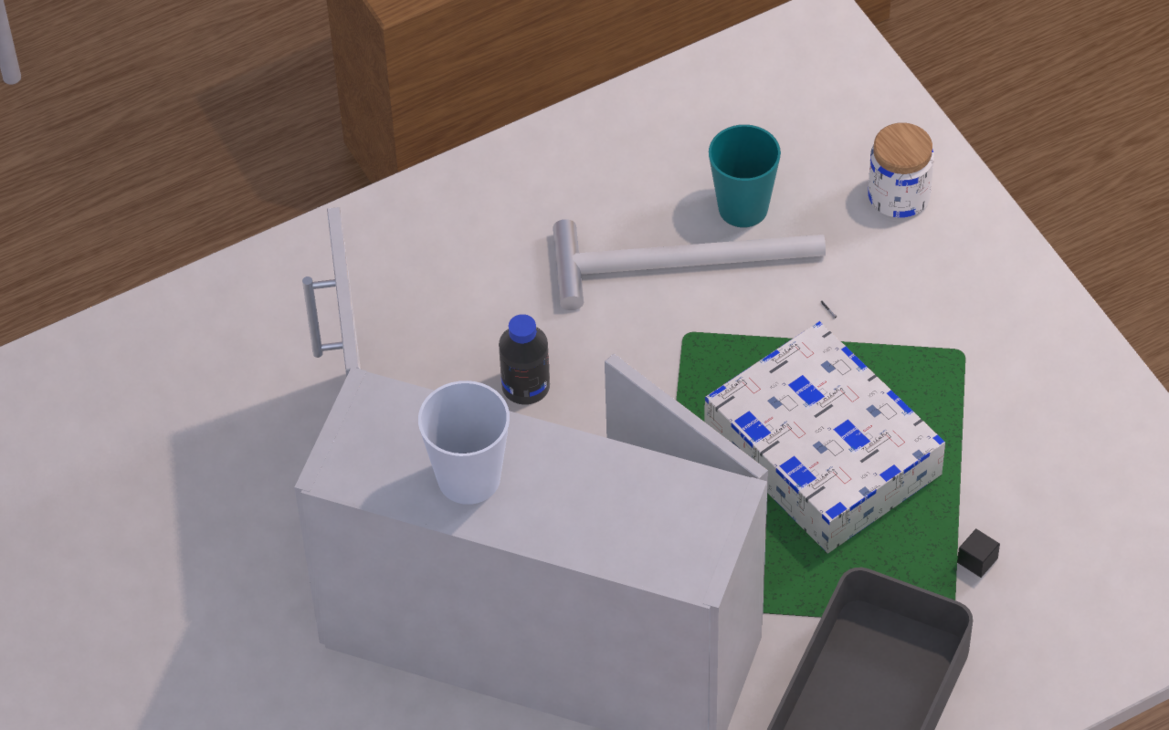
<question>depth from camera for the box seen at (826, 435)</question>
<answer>12 feet</answer>
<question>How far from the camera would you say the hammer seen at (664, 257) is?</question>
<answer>13 feet</answer>
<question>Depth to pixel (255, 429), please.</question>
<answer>13 feet</answer>
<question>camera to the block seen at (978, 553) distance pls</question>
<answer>12 feet</answer>
